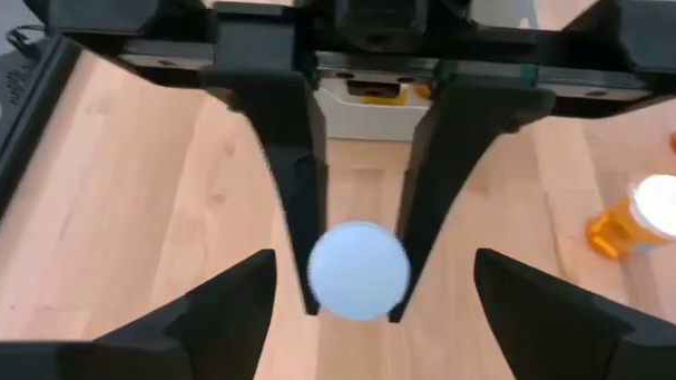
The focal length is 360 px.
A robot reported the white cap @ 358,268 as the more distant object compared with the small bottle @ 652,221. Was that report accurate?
No.
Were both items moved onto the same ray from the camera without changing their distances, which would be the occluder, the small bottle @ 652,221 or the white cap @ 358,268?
The white cap.
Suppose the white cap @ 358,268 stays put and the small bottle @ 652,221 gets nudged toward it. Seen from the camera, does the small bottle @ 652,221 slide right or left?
Left.
